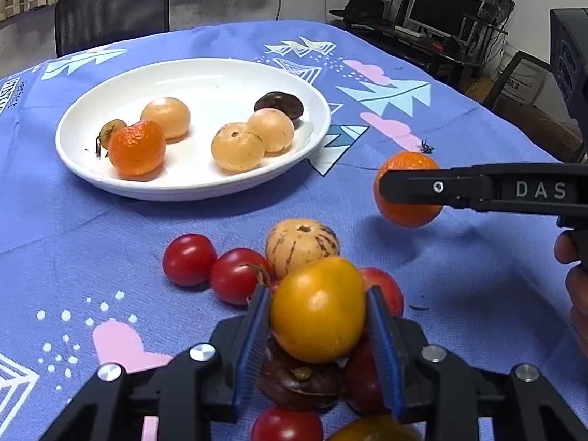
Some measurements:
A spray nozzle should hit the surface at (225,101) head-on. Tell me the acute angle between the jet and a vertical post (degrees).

2°.

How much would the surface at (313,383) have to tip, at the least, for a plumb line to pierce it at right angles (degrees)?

28°.

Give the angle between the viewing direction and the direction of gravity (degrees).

44°.

